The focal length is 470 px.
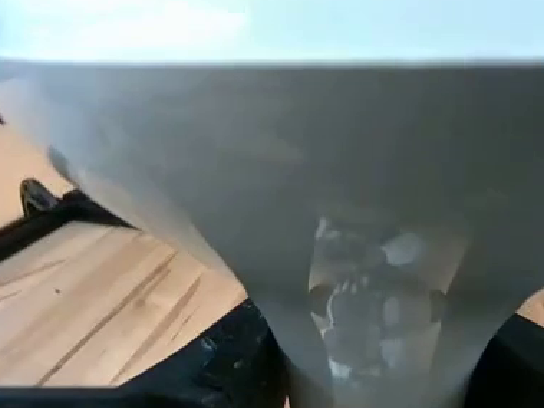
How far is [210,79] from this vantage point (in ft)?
0.16

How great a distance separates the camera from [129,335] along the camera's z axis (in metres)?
0.33

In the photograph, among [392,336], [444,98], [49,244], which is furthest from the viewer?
[49,244]

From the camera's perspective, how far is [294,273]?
0.213 ft

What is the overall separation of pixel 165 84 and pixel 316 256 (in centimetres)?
2.8

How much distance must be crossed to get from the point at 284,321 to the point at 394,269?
0.068 ft

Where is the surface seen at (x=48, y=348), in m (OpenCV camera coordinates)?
(-0.151, 0.098, 0.322)

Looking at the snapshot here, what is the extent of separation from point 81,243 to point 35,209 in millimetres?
79

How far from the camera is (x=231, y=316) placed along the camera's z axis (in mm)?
83

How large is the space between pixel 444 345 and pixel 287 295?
0.03 m

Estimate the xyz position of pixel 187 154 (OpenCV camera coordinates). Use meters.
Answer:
(-0.010, -0.006, 0.056)

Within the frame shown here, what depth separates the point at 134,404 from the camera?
3.6 cm

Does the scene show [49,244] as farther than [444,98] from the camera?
Yes

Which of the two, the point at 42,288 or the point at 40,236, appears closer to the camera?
the point at 42,288

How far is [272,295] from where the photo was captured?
0.228 feet

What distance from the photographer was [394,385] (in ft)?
0.23

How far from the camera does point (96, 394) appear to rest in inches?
1.42

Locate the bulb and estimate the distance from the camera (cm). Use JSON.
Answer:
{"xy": [362, 142], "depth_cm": 5.0}
